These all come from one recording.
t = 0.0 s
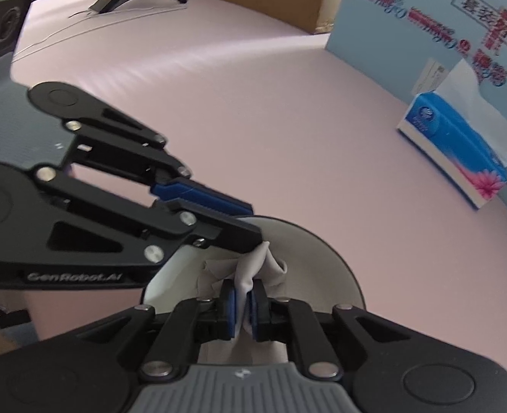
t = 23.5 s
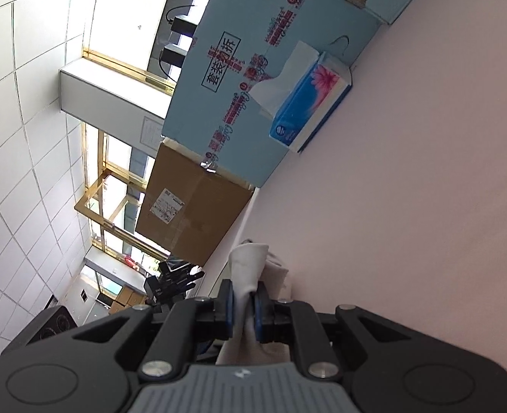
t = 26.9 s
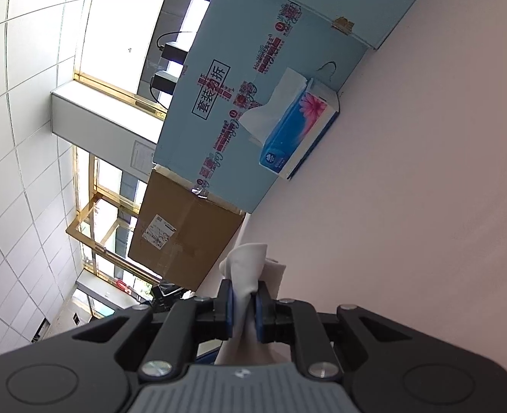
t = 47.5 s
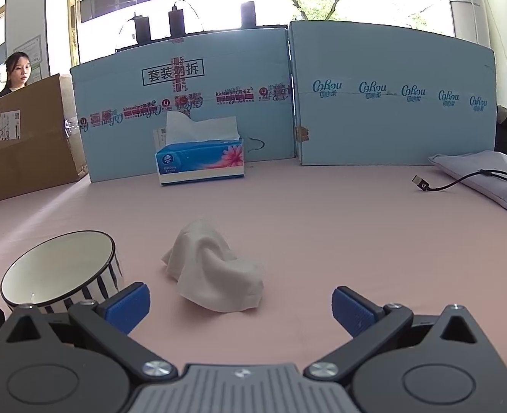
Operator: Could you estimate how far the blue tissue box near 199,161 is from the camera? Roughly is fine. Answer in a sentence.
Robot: The camera is separated from the blue tissue box near 199,161 by 475 mm.
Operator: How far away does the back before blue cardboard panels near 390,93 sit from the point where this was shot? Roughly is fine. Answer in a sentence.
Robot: Relative to the camera, the back before blue cardboard panels near 390,93 sits at a depth of 455 mm.
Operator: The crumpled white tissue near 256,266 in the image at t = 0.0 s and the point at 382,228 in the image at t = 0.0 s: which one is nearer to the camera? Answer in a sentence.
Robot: Of the point at 382,228 in the image at t = 0.0 s and the crumpled white tissue near 256,266 in the image at t = 0.0 s, the one nearer the lens is the crumpled white tissue near 256,266 in the image at t = 0.0 s.
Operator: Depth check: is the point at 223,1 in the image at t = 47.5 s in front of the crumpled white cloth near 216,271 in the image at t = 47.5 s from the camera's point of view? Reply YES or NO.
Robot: NO.
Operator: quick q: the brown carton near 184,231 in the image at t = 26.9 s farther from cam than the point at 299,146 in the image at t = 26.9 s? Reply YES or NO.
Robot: YES.
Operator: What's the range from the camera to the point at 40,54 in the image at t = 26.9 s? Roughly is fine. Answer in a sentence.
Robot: The depth at the point at 40,54 in the image at t = 26.9 s is 1561 mm.
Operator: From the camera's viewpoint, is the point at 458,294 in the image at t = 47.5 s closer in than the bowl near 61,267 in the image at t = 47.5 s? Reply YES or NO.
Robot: YES.
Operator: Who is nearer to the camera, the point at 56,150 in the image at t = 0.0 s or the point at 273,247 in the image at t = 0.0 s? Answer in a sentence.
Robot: In the comparison between the point at 56,150 in the image at t = 0.0 s and the point at 273,247 in the image at t = 0.0 s, the closer to the camera is the point at 56,150 in the image at t = 0.0 s.
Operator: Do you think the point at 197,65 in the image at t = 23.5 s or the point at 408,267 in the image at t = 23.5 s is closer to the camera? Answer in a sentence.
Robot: Depth-wise, of the point at 197,65 in the image at t = 23.5 s and the point at 408,267 in the image at t = 23.5 s, the nearer is the point at 408,267 in the image at t = 23.5 s.
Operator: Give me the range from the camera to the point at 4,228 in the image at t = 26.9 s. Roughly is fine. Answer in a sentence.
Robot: From where the picture was taken, the point at 4,228 in the image at t = 26.9 s is about 1997 mm away.
